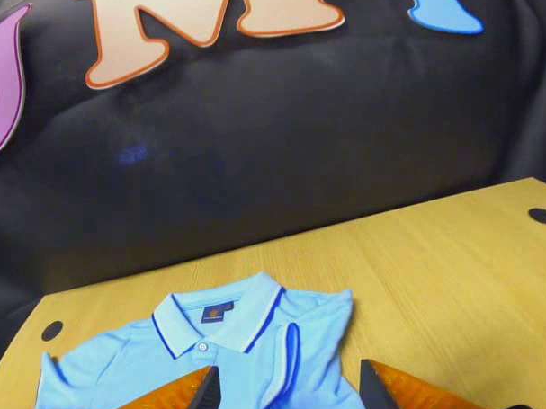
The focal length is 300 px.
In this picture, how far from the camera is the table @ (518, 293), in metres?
Approx. 0.203 metres.
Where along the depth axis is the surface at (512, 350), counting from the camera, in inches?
Approx. 5.9 inches.
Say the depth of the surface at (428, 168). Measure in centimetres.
Approx. 41.9 centimetres.
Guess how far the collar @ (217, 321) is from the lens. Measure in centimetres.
Approx. 30.1 centimetres.
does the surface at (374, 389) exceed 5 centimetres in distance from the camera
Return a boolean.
True
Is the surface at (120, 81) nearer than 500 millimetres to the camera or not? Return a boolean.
True
